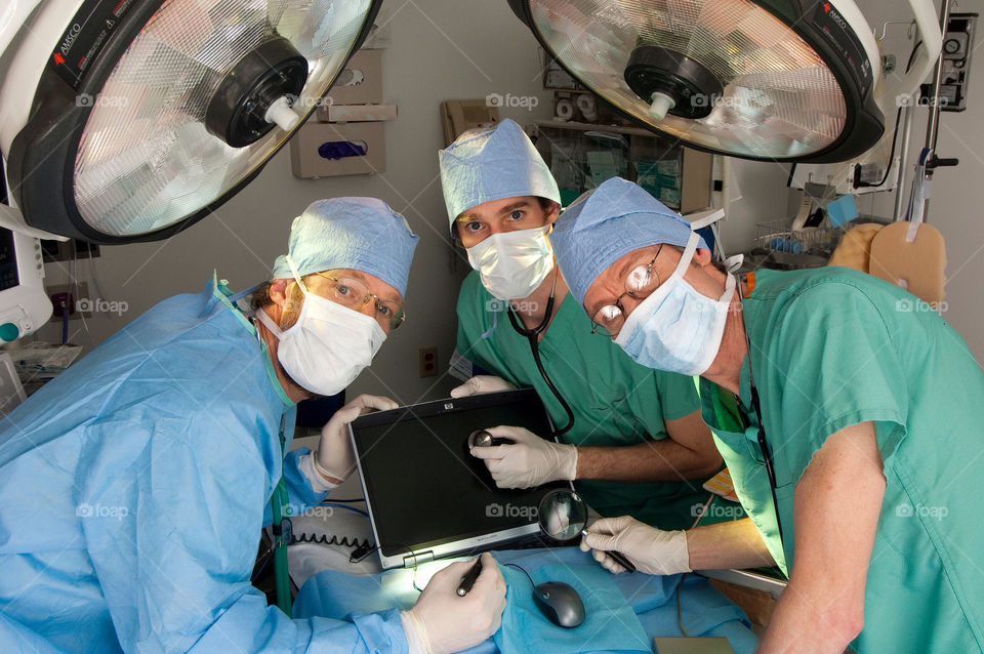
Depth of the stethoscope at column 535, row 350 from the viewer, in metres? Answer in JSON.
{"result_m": 2.327}
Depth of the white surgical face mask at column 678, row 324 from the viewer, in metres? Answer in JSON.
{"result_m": 1.732}
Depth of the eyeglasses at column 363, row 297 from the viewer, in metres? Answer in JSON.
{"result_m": 1.995}
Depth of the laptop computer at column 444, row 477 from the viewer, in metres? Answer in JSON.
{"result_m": 2.052}
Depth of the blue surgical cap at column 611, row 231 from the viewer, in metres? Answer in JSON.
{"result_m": 1.773}
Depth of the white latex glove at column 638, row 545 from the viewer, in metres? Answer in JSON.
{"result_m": 1.903}
